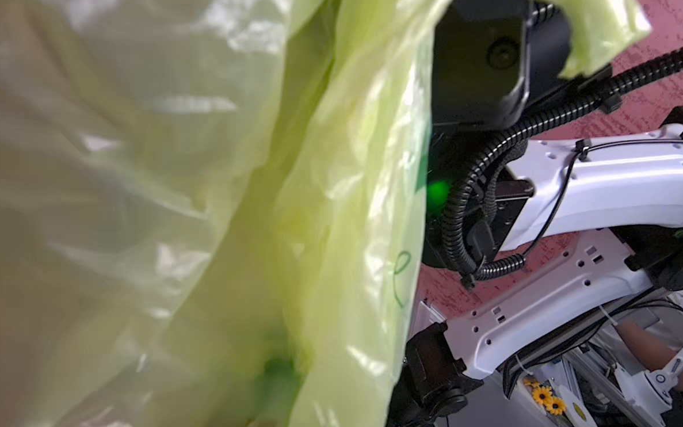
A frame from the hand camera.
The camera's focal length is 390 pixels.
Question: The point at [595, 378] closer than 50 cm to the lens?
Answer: no

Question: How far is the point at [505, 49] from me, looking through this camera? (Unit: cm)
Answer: The camera is 9.4 cm from the point at [505, 49].

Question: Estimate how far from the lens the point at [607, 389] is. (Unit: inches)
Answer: Around 43.4 in.

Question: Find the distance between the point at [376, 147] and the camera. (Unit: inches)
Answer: 2.6 in.

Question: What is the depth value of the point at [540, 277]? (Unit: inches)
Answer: Maybe 15.5 in.

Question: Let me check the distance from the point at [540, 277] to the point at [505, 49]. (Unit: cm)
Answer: 35.4 cm or so.

